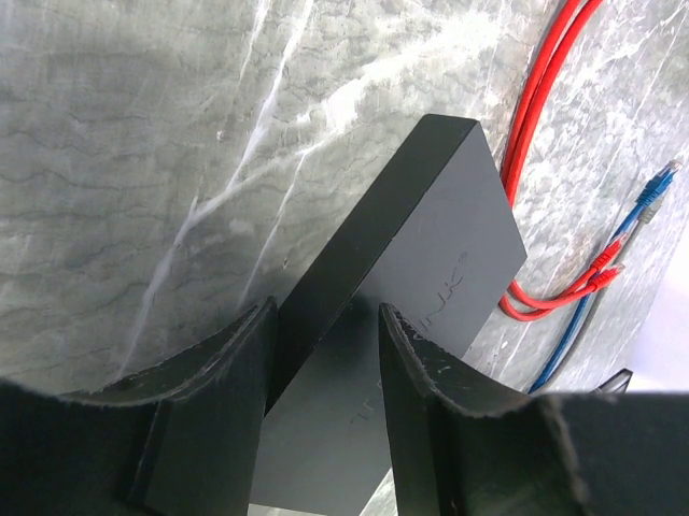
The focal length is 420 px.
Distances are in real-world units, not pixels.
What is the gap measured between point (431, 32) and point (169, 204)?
0.117 meters

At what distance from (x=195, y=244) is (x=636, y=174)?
0.415 metres

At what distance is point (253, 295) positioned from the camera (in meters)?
0.147

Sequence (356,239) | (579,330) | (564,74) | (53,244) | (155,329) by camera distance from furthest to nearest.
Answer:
(579,330) > (564,74) > (356,239) > (155,329) > (53,244)

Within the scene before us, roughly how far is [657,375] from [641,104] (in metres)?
0.572

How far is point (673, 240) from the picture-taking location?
60.3 cm

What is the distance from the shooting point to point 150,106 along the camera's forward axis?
106 mm

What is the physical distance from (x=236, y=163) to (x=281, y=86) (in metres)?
0.027

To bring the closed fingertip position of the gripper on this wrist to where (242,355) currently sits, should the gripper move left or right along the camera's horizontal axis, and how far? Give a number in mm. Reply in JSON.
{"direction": "left", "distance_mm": 18}

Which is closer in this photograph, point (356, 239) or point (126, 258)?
point (126, 258)

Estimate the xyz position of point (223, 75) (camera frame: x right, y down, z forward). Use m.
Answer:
(-0.033, -0.051, 0.115)

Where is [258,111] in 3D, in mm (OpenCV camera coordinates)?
(-25, -45, 126)

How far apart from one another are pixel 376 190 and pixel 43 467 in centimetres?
13.7

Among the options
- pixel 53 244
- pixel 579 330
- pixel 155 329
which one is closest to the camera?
pixel 53 244

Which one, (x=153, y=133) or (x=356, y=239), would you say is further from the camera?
(x=356, y=239)

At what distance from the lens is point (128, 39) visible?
0.322ft

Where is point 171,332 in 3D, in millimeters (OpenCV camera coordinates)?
(-54, 23, 131)

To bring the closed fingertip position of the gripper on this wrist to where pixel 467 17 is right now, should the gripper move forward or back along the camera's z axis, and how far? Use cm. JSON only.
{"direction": "forward", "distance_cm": 2.1}

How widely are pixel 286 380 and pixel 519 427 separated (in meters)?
0.107

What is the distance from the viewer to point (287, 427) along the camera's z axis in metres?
0.142

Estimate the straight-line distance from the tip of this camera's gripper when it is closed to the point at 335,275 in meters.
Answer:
0.013

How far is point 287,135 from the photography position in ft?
0.442

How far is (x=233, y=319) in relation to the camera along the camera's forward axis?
0.145 meters

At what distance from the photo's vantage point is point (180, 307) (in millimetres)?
130

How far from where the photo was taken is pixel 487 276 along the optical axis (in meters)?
0.197

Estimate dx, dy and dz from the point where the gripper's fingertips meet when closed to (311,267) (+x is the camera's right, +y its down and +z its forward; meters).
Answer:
(-0.006, -0.015, 0.010)

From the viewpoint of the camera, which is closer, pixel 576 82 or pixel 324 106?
pixel 324 106
